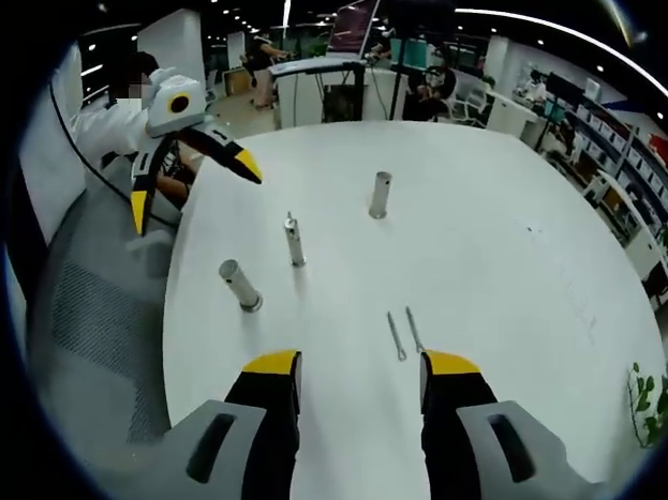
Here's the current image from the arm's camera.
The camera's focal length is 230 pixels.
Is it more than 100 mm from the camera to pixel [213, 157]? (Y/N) Y
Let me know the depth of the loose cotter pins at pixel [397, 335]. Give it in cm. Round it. I'd say 20 cm.
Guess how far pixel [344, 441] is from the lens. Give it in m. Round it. 0.14 m, roughly.
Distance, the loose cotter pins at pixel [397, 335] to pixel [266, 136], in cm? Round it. Looks like 53 cm.
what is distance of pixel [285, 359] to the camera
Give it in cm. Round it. 10 cm.
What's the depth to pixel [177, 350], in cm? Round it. That's 19 cm.
